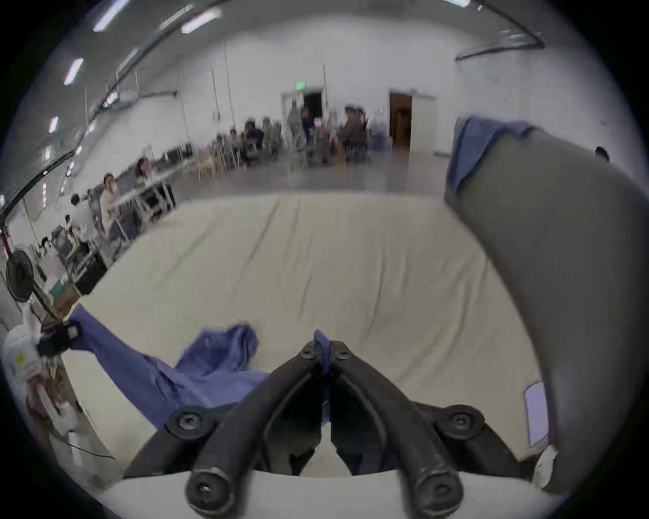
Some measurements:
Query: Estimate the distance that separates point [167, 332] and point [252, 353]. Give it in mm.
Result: Approximately 304 millimeters.
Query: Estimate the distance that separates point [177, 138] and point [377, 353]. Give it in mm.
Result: Approximately 10108 millimeters.
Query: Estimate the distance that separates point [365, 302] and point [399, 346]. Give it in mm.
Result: Approximately 146 millimeters.
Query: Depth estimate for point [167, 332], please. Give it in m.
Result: Depth: 0.422 meters.
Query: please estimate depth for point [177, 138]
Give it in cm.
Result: 569.9 centimeters.
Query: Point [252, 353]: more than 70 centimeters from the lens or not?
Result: no
